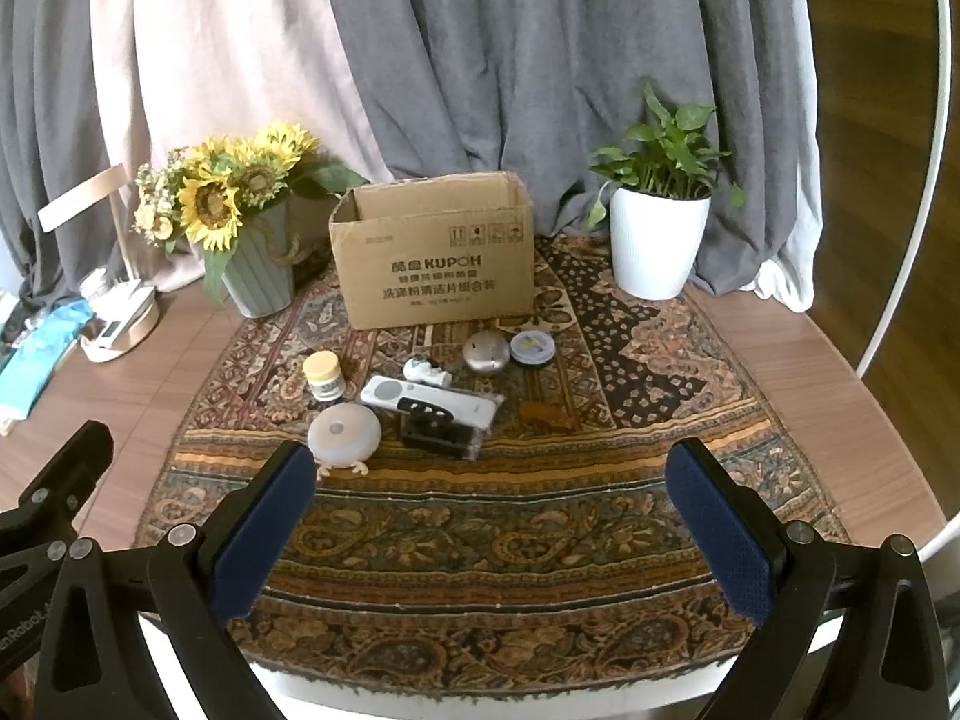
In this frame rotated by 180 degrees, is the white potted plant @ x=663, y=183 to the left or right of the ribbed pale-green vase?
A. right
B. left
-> B
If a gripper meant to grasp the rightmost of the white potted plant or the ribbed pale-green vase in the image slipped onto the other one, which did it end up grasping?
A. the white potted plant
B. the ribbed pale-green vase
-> B
